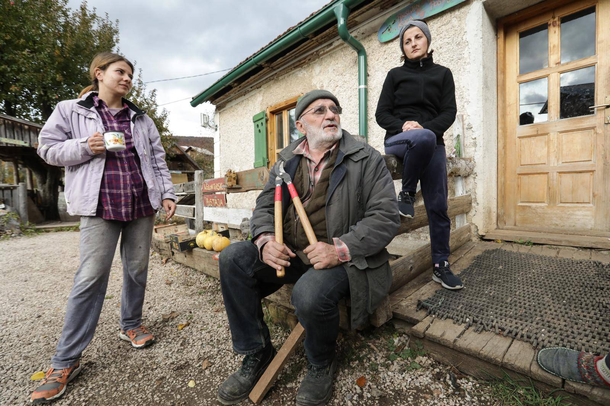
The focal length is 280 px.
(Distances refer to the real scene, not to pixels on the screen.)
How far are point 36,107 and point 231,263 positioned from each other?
16.5 meters

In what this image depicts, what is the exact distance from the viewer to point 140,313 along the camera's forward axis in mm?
2307

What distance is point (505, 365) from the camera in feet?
4.63

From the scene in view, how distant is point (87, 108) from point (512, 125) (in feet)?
14.4

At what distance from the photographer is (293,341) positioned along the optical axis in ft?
5.79

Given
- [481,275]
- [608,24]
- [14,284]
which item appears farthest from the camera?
[14,284]

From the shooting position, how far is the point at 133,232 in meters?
2.13

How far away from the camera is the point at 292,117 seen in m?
5.85

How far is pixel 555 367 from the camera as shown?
1289 mm

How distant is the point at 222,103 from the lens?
7410 mm

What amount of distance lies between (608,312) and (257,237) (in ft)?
7.13

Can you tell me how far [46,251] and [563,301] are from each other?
817cm

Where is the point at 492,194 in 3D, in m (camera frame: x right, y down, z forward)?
(2.32, -0.10, 3.45)

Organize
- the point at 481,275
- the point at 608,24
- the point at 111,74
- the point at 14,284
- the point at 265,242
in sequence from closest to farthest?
the point at 265,242 → the point at 111,74 → the point at 481,275 → the point at 608,24 → the point at 14,284

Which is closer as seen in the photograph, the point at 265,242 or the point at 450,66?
the point at 265,242

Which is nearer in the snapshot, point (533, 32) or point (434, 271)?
point (434, 271)

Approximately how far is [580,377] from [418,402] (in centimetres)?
72

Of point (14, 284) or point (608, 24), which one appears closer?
point (608, 24)

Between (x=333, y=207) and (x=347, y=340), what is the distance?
1.03 meters

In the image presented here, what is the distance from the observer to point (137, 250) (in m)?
2.15

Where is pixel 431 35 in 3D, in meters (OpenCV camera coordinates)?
(1.69, -2.23, 3.72)

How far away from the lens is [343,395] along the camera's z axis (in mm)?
1569

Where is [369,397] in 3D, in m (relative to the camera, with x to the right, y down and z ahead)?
(0.36, 1.08, 1.55)
